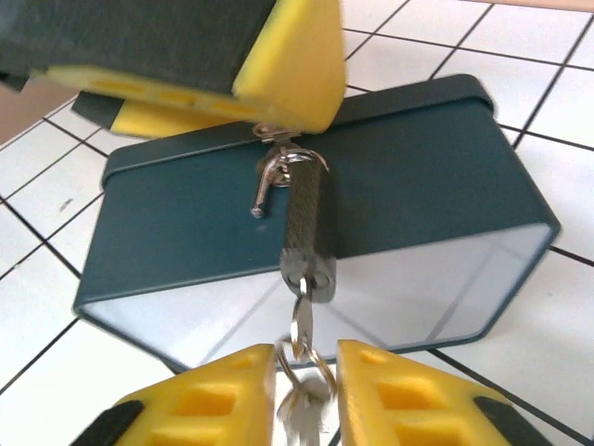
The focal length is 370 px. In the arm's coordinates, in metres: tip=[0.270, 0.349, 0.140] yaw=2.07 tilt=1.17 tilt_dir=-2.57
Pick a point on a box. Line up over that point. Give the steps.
Box: pixel (419, 186)
Where the gripper would land: below the image
Error right in the image: about 0.041 m
Error up in the image: about 0.056 m
Image right, in the arm's axes = (cos(yaw), sin(yaw)) = (cos(2.07), sin(2.07)) = (-0.479, 0.878)
Image up, in the arm's axes = (-sin(yaw), cos(yaw)) = (-0.878, -0.479)
Move = error right * image right + error up * image up = 0.041 * (-0.479, 0.878) + 0.056 * (-0.878, -0.479) = (-0.069, 0.009) m
Target = tip + move = (0.270, 0.349) + (-0.069, 0.009) = (0.201, 0.358) m
Length of the move = sqrt((-0.069)^2 + 0.009^2) = 0.070 m
Lined up to begin with (within 0.02 m)? 0.070 >= 0.02, so no
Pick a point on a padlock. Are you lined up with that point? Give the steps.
Padlock: pixel (307, 228)
Where the gripper would land: below the image
Error right in the image: about 0.006 m
Error up in the image: about 0.029 m
Image right, in the arm's axes = (cos(yaw), sin(yaw)) = (cos(2.07), sin(2.07)) = (-0.479, 0.878)
Image up, in the arm's axes = (-sin(yaw), cos(yaw)) = (-0.878, -0.479)
Move = error right * image right + error up * image up = 0.006 * (-0.479, 0.878) + 0.029 * (-0.878, -0.479) = (-0.028, -0.009) m
Target = tip + move = (0.270, 0.349) + (-0.028, -0.009) = (0.242, 0.340) m
Length of the move = sqrt((-0.028)^2 + (-0.009)^2) = 0.029 m
Lined up (within 0.02 m)? 0.029 >= 0.02, so no
